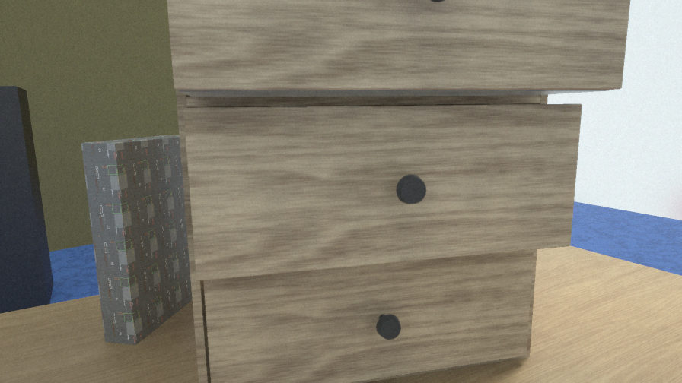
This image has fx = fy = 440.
Is the box at pixel (x=138, y=233) less than 10 in out from the lens?
Answer:
nope
camera to the spot at pixel (x=97, y=308) distance pls
In inches, please.
Answer:
~29.2 in
I want the one farther from the camera, the spot at pixel (x=214, y=375) or the spot at pixel (x=332, y=182).
Answer:
the spot at pixel (x=214, y=375)
How far apart, point to point, are the box at pixel (x=138, y=233) and the spot at pixel (x=352, y=208) in inches?
Answer:
~14.5 in
Determine the distance from the spot at pixel (x=332, y=182) to the spot at pixel (x=199, y=267). In inches, please.
Answer:
~5.6 in
If I drew a straight line from the spot at pixel (x=214, y=375) to the spot at pixel (x=238, y=295), how long would it be in inches?
Answer:
~3.7 in
Where along the depth axis is the spot at pixel (x=199, y=267), counting from the camera in inches?
Answer:
~15.3 in
